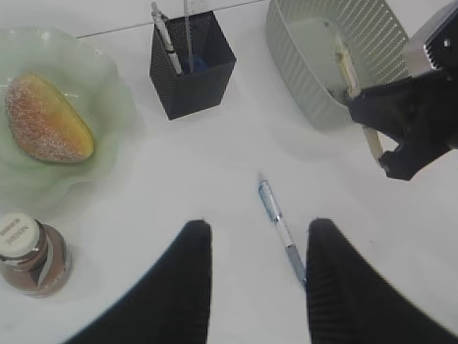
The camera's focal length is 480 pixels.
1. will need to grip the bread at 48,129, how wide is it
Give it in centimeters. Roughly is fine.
7 cm
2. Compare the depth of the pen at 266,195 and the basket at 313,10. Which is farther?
the basket
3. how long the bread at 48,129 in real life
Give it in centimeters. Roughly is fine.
11 cm
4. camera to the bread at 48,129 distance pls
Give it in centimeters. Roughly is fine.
51 cm
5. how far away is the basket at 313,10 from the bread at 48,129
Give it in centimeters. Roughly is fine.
42 cm
